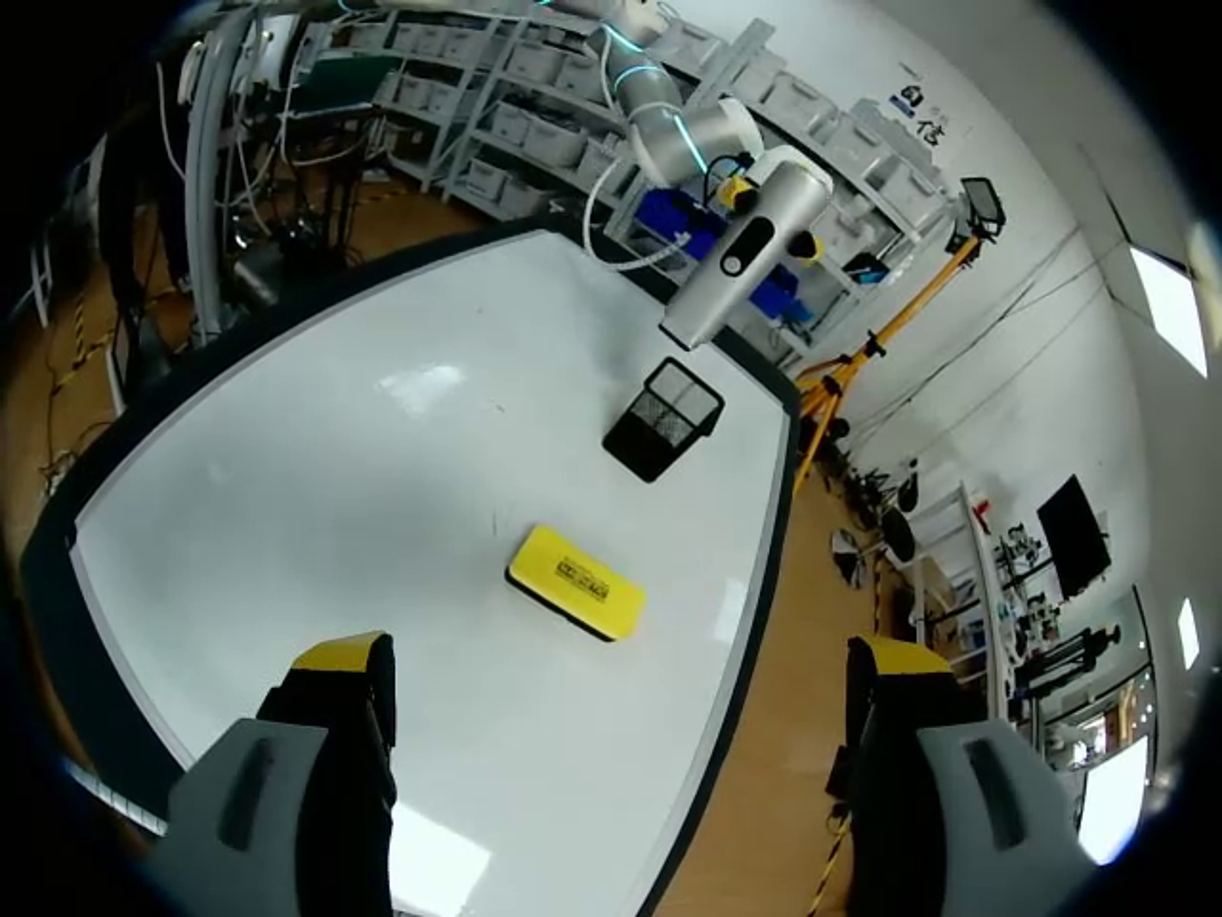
Operator: what's the camera-frame offset from the eraser at x=575, y=583 to the holder at x=663, y=423 (left/right, up/down, forward/back)? (in centimetres)
Robot: Right by 7.6 cm, up by 13.3 cm, forward by 7.7 cm
Operator: Compared with 3 cm, is the holder at x=663, y=423 narrower?
Robot: Nope
